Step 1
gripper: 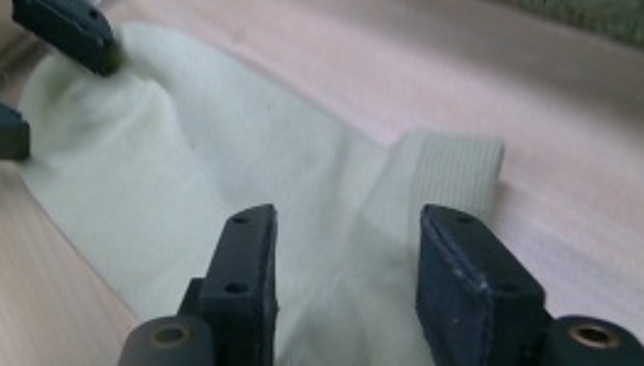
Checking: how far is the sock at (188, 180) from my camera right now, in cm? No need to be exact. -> Approximately 16 cm
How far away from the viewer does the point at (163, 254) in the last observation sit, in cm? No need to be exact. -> Approximately 15 cm
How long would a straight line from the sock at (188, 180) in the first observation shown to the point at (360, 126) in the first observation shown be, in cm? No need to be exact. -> Approximately 5 cm
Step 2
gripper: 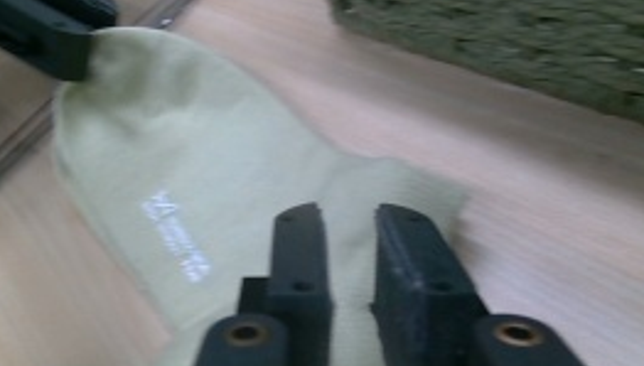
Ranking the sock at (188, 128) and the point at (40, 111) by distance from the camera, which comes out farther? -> The point at (40, 111)
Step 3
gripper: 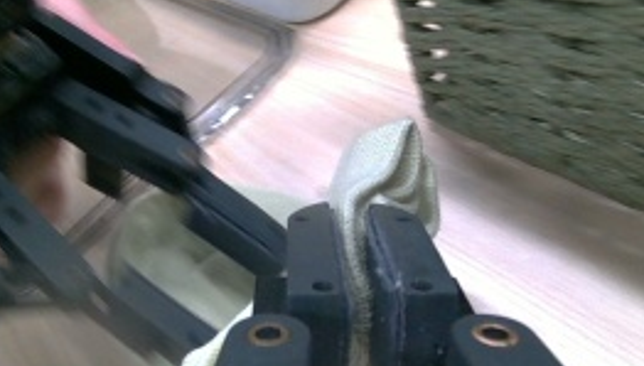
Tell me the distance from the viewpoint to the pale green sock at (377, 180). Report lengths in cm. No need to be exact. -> Approximately 12 cm
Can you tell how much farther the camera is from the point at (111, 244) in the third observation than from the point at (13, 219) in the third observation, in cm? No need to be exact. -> Approximately 11 cm
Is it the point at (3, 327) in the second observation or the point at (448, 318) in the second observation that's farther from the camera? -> The point at (3, 327) in the second observation
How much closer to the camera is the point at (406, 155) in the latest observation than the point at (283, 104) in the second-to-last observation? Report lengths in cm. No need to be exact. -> 8 cm
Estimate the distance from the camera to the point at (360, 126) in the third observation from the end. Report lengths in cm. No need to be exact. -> Approximately 15 cm
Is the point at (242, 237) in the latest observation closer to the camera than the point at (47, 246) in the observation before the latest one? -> Yes
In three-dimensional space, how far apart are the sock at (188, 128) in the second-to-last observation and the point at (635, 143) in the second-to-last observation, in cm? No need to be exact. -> Approximately 15 cm
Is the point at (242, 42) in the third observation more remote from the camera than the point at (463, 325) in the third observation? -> Yes
